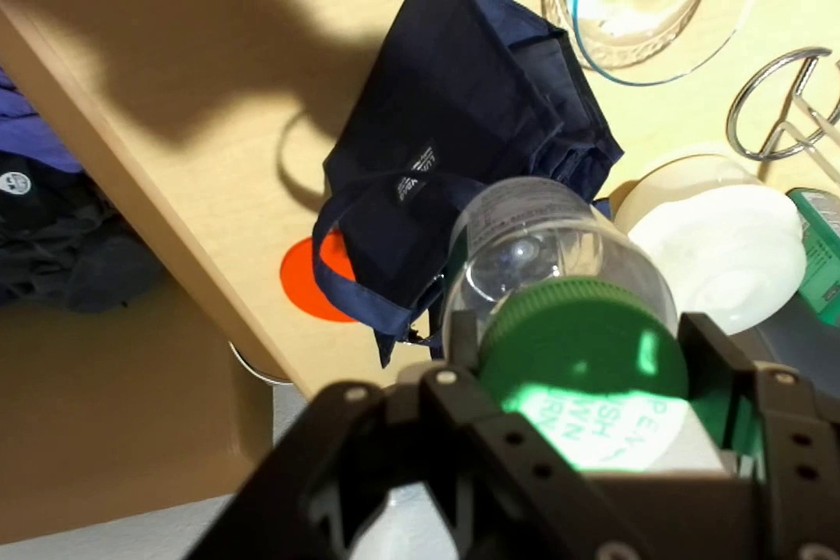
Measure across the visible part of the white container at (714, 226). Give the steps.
True size ≈ 20.9 cm
Edges: (668, 164), (774, 311)
Apparent size = sqrt((774 - 668)^2 + (311 - 164)^2) = 181 px
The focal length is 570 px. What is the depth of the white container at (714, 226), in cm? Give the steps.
Depth = focal length * true size / apparent size = 570 * 20.9 / 181 = 65.8 cm
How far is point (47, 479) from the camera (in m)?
0.826
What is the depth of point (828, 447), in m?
0.093
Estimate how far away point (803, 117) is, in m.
0.651
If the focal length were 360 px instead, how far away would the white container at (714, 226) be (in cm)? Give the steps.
Depth = focal length * true size / apparent size = 360 * 20.9 / 181 = 41.6 cm
